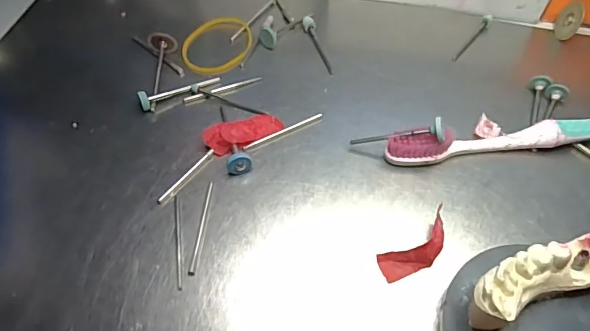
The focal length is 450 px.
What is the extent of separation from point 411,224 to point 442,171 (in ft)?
0.11

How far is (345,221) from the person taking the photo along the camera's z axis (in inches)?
7.74

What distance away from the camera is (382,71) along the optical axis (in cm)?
24.8

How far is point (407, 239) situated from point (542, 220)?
0.199ft

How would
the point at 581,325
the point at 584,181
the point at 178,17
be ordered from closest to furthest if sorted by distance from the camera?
the point at 581,325
the point at 584,181
the point at 178,17

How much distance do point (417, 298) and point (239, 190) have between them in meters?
0.09

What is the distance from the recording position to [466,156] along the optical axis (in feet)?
0.70

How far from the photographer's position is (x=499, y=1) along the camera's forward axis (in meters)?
0.27

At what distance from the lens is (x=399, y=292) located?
180mm

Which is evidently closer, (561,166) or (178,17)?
(561,166)

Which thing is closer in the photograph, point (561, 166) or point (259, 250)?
point (259, 250)

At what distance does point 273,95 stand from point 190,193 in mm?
70

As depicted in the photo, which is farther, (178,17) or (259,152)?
(178,17)

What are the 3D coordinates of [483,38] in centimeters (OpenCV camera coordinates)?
(11.4, -7.7, 27.0)

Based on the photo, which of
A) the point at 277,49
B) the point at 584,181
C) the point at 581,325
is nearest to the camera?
the point at 581,325

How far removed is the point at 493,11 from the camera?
10.82 inches

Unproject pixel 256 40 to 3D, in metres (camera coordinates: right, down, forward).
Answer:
(-0.022, -0.073, 0.262)

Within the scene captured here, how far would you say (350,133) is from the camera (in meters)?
0.23

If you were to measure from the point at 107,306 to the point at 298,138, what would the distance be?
4.44 inches

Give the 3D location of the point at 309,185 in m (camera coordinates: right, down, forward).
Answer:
(0.007, 0.009, 0.208)

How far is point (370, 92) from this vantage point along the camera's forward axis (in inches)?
9.42

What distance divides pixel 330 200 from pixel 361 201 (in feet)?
0.05

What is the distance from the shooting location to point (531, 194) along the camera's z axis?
0.666 feet
